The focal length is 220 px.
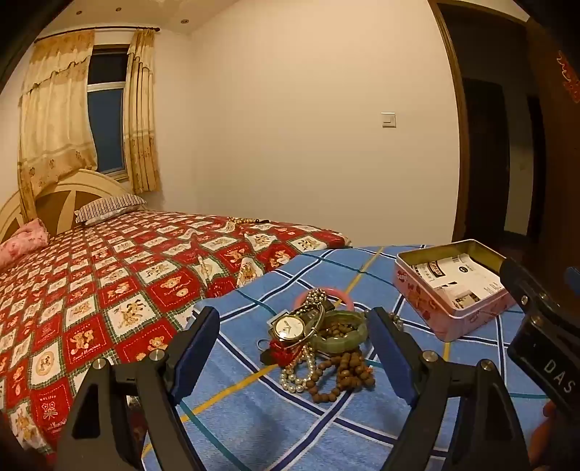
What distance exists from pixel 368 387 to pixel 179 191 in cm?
241.5

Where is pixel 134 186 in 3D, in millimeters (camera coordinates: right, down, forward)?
(-1463, -594, 1627)

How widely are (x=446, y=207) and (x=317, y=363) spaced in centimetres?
132.4

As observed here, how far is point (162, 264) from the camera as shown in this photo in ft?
1.39

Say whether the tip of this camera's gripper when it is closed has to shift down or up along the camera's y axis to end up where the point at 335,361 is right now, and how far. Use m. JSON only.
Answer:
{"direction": "down", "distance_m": 0.068}

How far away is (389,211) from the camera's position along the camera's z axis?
1303mm

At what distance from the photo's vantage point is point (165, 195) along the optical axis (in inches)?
79.04

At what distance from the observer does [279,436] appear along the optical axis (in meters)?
0.13

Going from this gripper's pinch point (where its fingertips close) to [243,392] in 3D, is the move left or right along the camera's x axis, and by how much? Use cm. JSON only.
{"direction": "left", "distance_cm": 4.3}

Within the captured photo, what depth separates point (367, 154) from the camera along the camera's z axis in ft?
4.08

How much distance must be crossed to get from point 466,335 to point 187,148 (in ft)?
8.23

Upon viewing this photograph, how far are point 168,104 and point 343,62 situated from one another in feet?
5.75

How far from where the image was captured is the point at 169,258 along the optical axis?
46.0 centimetres

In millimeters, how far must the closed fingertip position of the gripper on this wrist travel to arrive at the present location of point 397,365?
72

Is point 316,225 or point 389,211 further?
point 316,225

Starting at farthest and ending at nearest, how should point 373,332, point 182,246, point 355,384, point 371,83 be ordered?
1. point 371,83
2. point 182,246
3. point 355,384
4. point 373,332

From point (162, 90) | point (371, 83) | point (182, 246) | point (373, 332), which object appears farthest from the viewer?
point (162, 90)

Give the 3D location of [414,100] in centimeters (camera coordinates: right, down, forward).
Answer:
(71.8, -87.9, 94.9)

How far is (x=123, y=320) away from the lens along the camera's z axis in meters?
0.25

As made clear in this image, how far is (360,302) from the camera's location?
0.950 feet

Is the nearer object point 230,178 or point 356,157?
point 356,157

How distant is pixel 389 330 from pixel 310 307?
0.18 m

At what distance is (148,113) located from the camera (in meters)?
1.52

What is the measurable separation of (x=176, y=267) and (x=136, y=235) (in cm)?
53.1

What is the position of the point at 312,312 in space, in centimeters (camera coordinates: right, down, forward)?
(2.3, 7.2, 25.0)

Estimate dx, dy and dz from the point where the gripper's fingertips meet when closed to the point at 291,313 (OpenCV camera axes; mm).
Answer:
(-1, 41, 129)

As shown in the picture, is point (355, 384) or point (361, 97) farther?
point (361, 97)
